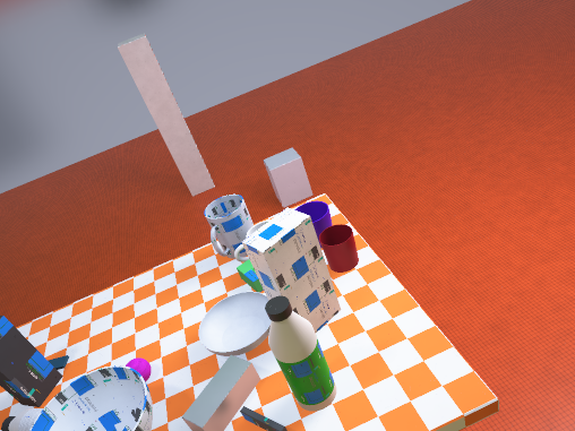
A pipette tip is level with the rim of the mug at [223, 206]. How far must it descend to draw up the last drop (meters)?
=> 0.101
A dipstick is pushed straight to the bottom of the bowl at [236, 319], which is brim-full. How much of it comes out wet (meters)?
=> 0.034
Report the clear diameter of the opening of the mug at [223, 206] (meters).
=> 0.079
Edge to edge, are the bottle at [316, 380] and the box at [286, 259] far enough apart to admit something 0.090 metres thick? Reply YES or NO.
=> NO.
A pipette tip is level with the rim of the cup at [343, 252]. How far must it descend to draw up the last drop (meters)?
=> 0.062
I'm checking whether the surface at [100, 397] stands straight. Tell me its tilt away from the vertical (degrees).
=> 28
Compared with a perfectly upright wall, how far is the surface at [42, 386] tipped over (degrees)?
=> 0
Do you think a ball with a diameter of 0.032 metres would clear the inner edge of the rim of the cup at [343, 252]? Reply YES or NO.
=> YES.
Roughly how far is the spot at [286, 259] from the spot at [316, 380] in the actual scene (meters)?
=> 0.168
